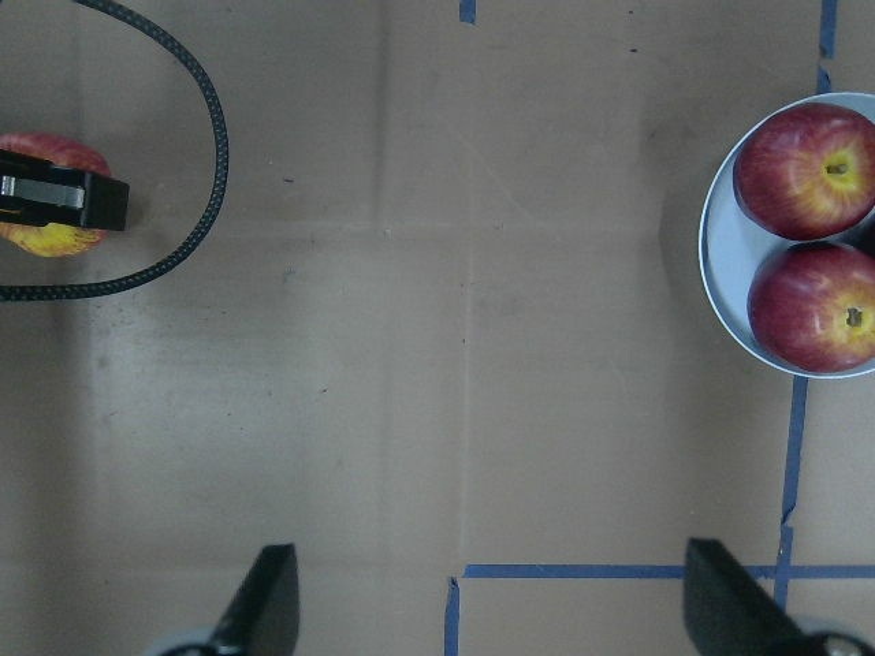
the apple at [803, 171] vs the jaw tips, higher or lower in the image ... higher
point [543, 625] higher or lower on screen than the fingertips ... lower
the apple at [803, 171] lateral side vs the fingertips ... right
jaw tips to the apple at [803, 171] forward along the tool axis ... 20.7 cm
